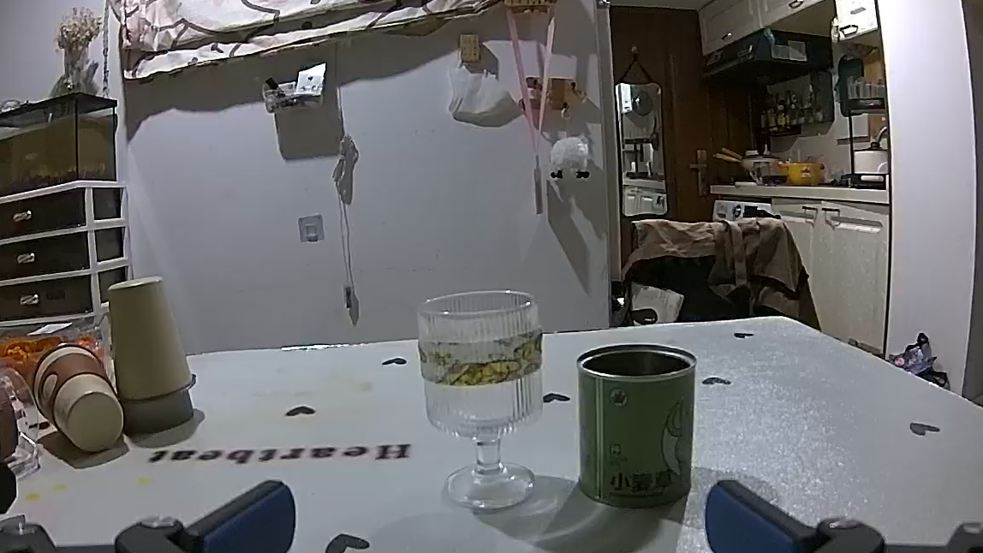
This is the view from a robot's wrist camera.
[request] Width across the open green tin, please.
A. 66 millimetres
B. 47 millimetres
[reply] A. 66 millimetres
